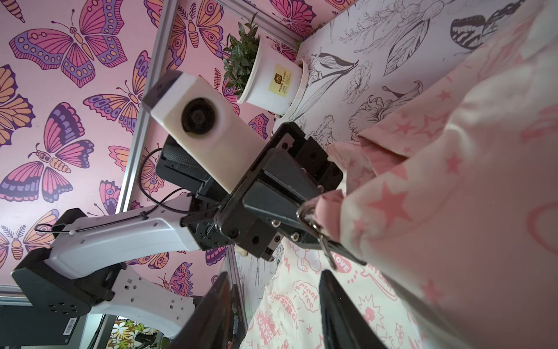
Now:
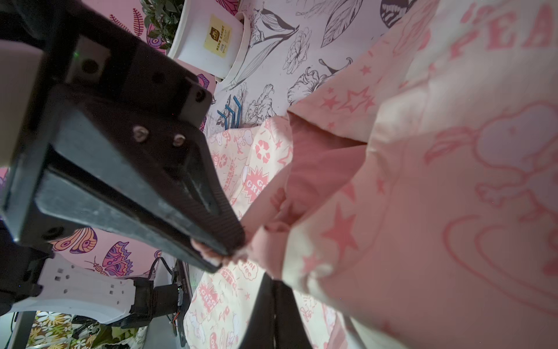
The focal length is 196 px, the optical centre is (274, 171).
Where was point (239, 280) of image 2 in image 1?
[299, 310]
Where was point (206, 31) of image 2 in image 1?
[271, 77]
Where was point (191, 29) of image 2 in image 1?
[259, 77]
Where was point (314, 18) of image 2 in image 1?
[374, 52]
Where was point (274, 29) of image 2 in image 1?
[332, 67]
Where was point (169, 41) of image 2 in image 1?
[241, 88]
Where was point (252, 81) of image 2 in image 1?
[310, 115]
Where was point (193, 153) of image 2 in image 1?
moved
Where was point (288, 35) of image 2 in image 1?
[347, 70]
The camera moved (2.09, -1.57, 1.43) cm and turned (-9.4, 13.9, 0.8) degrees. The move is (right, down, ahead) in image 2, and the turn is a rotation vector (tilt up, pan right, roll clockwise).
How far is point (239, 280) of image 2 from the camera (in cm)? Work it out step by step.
Same point in image 1: (299, 310)
Lens distortion: small, but non-square pixels can throw off triangulation
Depth by eye ≈ 30.8 cm
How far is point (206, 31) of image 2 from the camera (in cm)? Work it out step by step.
Same point in image 1: (271, 77)
Lens distortion: small, but non-square pixels can throw off triangulation
Depth by eye ≈ 40.9 cm
